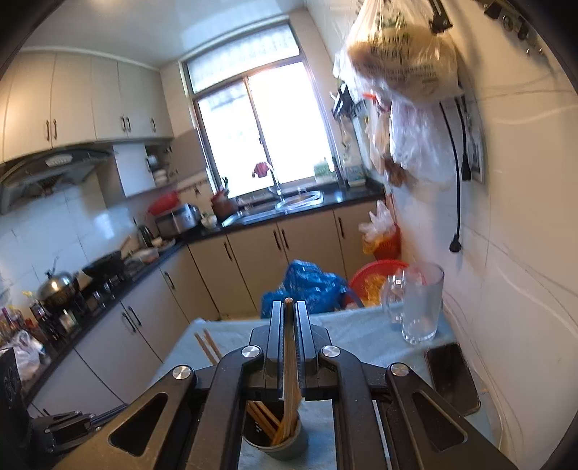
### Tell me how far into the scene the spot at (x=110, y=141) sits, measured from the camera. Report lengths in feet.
3 ft

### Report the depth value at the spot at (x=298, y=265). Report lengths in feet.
3 ft

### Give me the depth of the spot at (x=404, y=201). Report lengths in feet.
3 ft

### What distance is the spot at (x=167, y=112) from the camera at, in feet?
5 ft

